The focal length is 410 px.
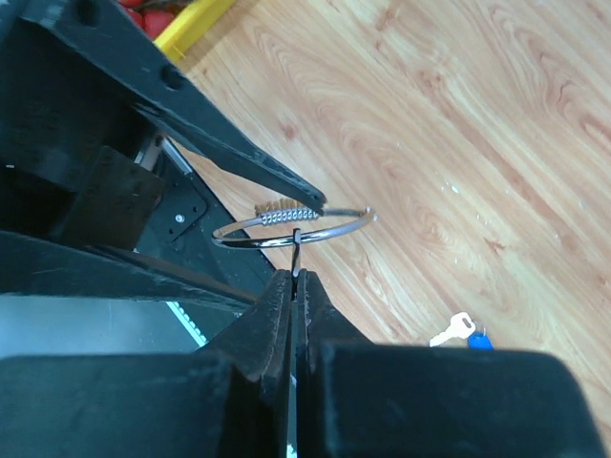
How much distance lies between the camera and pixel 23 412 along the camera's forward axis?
31 millimetres

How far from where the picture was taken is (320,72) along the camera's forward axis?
1.565 feet

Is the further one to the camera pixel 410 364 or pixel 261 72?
pixel 261 72

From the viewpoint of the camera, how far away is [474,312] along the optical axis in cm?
45.4

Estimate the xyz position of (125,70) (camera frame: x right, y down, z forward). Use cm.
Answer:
(-5.8, -5.1, 12.9)

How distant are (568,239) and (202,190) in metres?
0.410

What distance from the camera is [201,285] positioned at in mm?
157

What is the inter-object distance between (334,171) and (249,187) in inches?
4.03

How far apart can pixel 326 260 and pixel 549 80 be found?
1.018ft

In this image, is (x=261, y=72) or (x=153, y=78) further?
(x=261, y=72)

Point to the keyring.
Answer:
(294, 227)

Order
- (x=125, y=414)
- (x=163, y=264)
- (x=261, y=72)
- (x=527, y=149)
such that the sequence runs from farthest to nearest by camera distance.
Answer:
(x=261, y=72), (x=527, y=149), (x=163, y=264), (x=125, y=414)

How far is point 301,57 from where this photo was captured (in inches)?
18.90

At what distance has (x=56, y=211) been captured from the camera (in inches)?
5.97

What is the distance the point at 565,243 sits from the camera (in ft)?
1.450

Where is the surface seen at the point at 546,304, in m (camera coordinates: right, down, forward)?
(0.258, 0.081, 0.444)

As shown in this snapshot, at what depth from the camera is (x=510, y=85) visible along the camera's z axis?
17.71 inches

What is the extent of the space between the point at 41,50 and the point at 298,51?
0.400m
